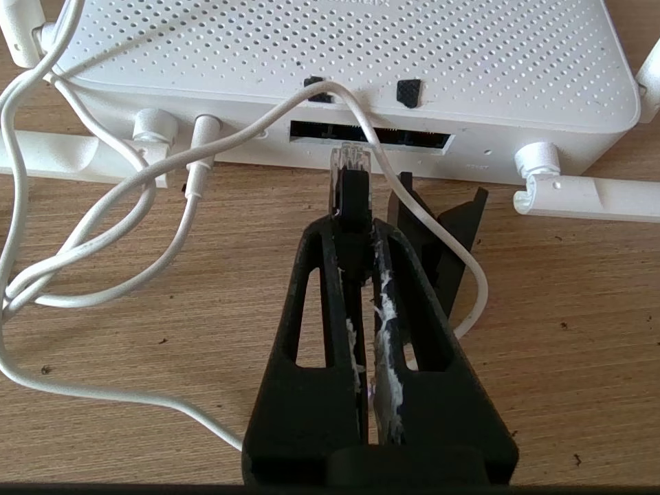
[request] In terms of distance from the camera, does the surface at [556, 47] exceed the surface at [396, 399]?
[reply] Yes.
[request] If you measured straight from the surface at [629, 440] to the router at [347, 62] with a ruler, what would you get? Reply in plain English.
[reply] Looks like 17.2 centimeters.
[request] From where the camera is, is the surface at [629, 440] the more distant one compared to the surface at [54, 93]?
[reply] No.
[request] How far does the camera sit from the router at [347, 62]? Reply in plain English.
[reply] Depth: 16.9 centimeters.
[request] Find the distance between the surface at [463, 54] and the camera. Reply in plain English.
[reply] Roughly 17.8 centimeters.
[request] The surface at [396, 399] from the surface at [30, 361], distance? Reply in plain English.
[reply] Just about 13.7 centimeters.
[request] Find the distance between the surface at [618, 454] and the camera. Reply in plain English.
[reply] 15.9 centimeters from the camera.
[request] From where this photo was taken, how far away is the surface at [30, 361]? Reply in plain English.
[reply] About 14.9 centimeters from the camera.
